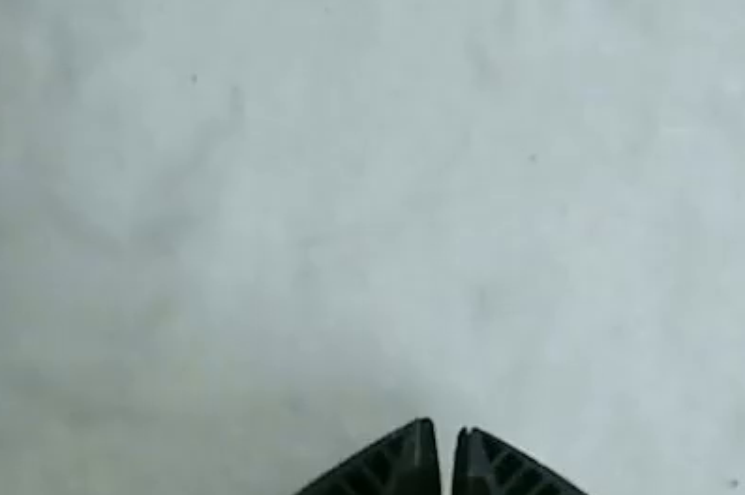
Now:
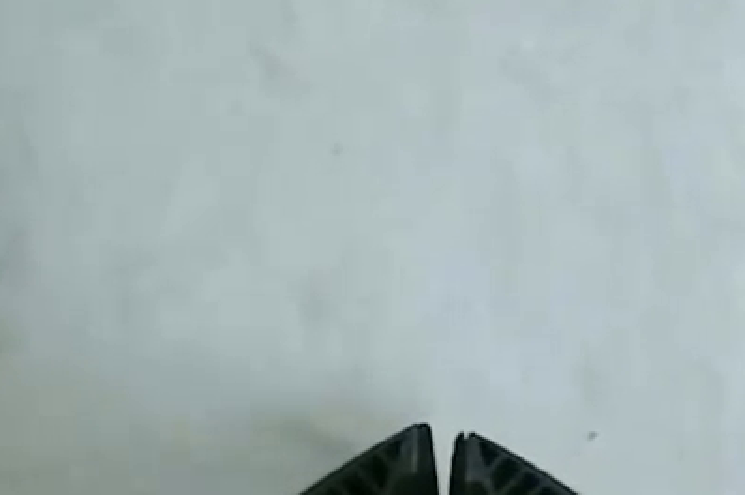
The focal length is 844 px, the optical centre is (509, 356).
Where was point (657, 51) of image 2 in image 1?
out of view
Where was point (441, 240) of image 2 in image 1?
[609, 252]
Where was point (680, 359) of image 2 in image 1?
out of view
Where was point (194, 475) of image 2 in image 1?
[330, 443]
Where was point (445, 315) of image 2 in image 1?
[599, 327]
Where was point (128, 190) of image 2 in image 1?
[311, 148]
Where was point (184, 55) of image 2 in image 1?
[388, 23]
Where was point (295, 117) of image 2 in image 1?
[487, 104]
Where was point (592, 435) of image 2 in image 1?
[723, 473]
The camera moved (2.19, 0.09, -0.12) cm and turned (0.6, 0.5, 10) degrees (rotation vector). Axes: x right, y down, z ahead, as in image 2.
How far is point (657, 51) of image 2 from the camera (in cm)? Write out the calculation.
Match in image 1: out of view, so can't triangulate
Estimated depth ≈ 13.3 cm
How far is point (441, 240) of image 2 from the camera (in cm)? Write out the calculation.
Match in image 1: (609, 252)
Lens distortion: small
Without the rotation = (609, 252) rotated by (-0.6, -0.5, -10) degrees = (583, 246)
Parallax in x = 583 − 441 = 142 px
Pixels from centre = 583 − 509 = 74 px
Depth = (focal length × move right − pixels from centre × move ahead) ÷ parallax = (844 × 2.19 − 74 × (-0.12)) ÷ 142 = (1848.36 − (-8.88)) ÷ 142 = 1857.24 ÷ 142 = 13.1 cm
